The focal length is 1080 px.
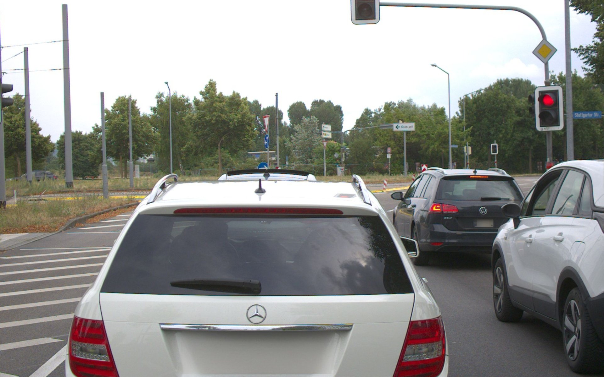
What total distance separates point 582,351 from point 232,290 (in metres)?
4.20

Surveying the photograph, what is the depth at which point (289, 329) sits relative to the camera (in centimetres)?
426

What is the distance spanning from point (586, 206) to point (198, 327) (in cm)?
462

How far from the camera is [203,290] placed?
4.45m

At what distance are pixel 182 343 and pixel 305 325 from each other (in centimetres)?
51

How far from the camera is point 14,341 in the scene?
918 centimetres

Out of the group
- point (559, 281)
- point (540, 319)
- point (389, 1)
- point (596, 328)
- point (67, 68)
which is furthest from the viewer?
point (67, 68)

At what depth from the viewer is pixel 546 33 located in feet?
78.6

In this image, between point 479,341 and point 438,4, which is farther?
point 438,4

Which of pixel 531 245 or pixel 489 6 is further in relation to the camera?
pixel 489 6

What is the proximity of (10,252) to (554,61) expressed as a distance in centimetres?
1267

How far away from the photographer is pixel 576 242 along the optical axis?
26.6 feet

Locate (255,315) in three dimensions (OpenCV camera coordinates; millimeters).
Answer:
(-178, 520, 4298)

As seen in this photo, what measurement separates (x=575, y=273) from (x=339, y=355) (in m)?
4.20

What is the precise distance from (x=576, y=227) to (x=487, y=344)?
1.53 metres

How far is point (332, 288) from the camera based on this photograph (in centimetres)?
436

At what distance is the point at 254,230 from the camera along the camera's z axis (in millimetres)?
4459

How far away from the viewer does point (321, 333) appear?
4.30 meters

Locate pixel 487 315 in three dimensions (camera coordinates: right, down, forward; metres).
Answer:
(1.91, 1.33, 10.96)

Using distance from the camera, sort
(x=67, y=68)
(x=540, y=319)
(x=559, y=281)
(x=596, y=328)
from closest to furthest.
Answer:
(x=596, y=328), (x=559, y=281), (x=540, y=319), (x=67, y=68)

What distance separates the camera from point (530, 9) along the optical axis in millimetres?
24042

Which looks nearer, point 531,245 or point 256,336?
point 256,336

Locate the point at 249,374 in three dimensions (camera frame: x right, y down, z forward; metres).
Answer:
(-0.20, 0.75, 4.25)
